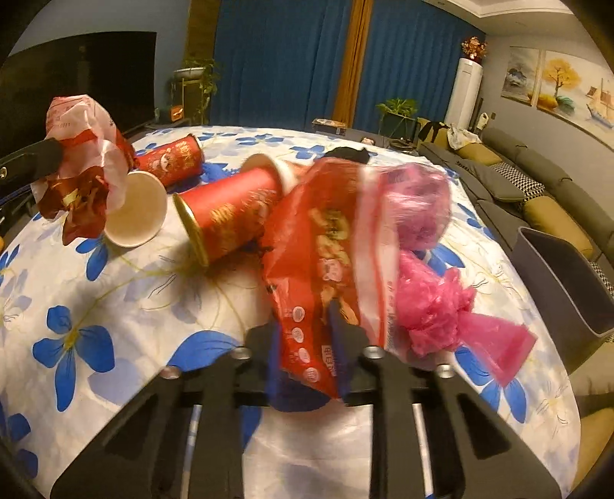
> Do you have the red snack bag in sight? (Y/N)
Y
> camera to the flowered tablecloth located at (115,307) distance pls
No need to be exact. Tell me briefly.
Close to 13 cm.
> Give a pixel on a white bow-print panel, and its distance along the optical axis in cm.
I can't see the white bow-print panel here.
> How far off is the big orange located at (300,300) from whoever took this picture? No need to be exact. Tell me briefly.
I can't find the big orange in this picture.
